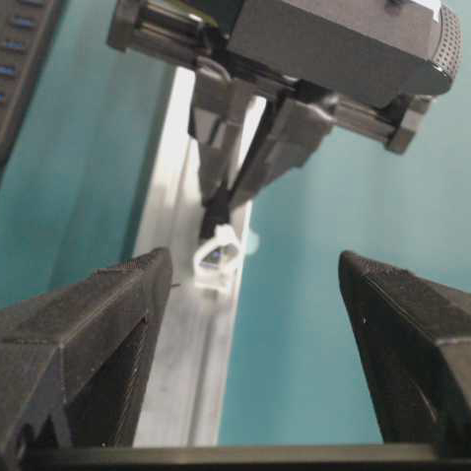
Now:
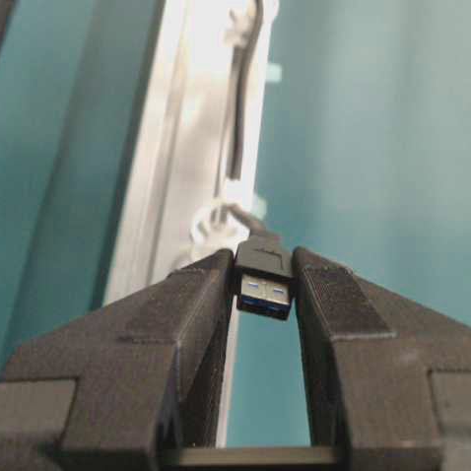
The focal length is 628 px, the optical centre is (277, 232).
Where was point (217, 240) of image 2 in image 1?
[217, 273]
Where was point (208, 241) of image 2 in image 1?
[208, 274]
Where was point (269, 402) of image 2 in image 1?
[253, 410]
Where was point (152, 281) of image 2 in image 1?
hidden
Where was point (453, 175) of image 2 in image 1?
[422, 220]
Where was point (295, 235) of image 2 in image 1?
[282, 267]
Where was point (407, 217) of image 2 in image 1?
[380, 255]
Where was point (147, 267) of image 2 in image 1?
hidden
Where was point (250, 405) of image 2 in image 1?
[237, 412]
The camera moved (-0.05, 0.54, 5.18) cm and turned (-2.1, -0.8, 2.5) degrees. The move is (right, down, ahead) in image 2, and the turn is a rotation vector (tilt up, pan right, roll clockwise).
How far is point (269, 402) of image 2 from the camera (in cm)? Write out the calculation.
In image 1: (253, 410)
Lens distortion: small
Without the rotation = (253, 410) rotated by (2.1, 0.8, -2.5) degrees = (269, 386)
Parallax in y = 386 - 402 = -16 px
Pixels from centre = 386 - 232 = 154 px
Depth = (focal length * move down - pixels from centre * move ahead) / parallax = (628 * 0.54 - 154 * 5.18) / (-16) = (339.12 - 797.72) / (-16) = -458.6 / (-16) = 28.7 cm
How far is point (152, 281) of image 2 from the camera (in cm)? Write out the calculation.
In image 1: hidden, so can't triangulate
Estimated depth ~ 28.1 cm
